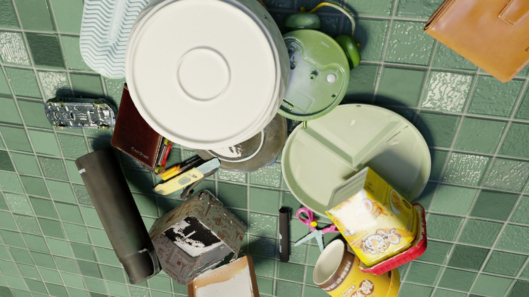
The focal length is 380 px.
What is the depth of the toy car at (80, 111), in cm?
65.4
